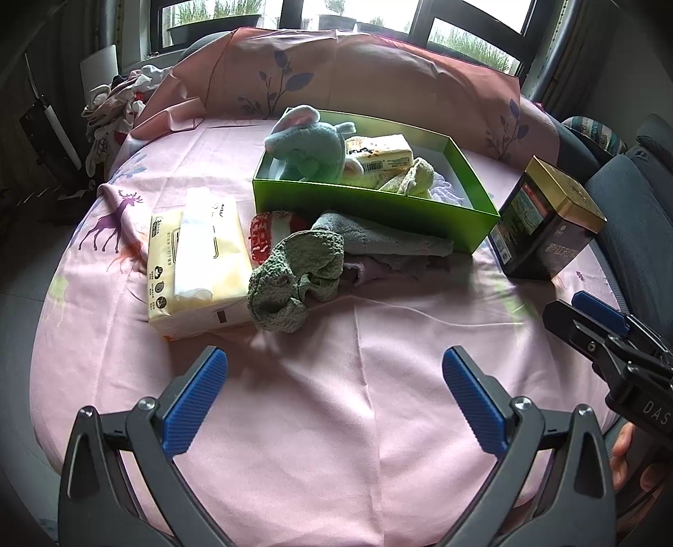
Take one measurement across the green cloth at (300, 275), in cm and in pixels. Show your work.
Actual span ≈ 8.7 cm
Endpoints: (252, 317), (343, 239)
Span in the image = √((343 − 252)² + (317 − 239)²) = 120 px
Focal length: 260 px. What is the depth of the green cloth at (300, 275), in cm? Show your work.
Depth = focal length × actual span ÷ span in the image = 260 × 8.7 ÷ 120 = 18.9 cm
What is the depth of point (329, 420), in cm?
17.5
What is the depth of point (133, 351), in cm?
17.1
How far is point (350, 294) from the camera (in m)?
0.247
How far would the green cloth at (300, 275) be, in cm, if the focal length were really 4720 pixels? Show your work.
Depth = focal length × actual span ÷ span in the image = 4720 × 8.7 ÷ 120 = 342.2 cm
